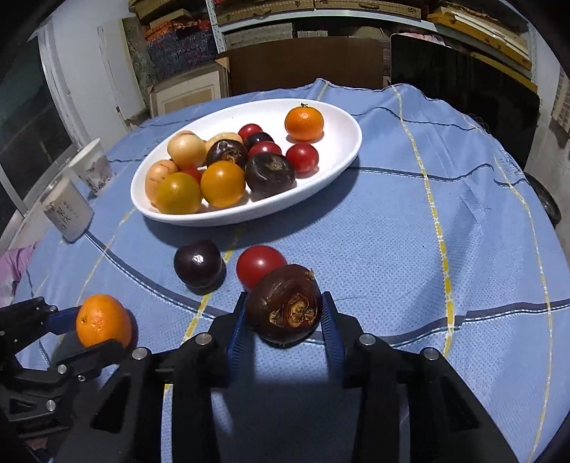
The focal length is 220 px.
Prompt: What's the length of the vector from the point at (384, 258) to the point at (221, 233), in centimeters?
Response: About 12.5 cm

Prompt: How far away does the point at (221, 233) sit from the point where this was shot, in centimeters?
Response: About 17.2 cm

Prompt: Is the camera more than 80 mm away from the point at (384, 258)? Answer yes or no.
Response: Yes

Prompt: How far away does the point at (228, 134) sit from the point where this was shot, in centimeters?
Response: About 20.6 cm

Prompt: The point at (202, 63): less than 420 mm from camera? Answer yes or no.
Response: No

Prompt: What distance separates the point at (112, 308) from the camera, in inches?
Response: About 4.2 in

